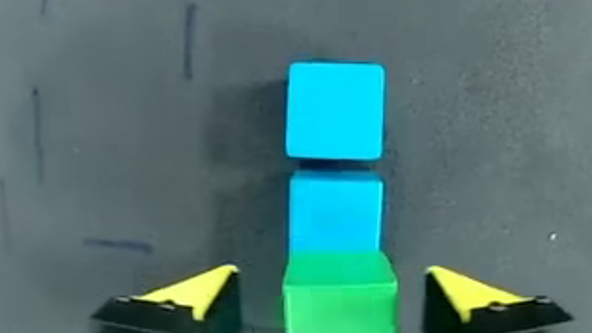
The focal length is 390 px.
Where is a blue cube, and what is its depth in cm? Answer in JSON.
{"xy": [335, 98], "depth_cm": 12.3}
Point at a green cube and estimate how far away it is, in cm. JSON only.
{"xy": [338, 294], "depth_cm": 9.5}
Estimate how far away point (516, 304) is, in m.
0.08
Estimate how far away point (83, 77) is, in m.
0.15
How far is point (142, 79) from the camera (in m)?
0.15
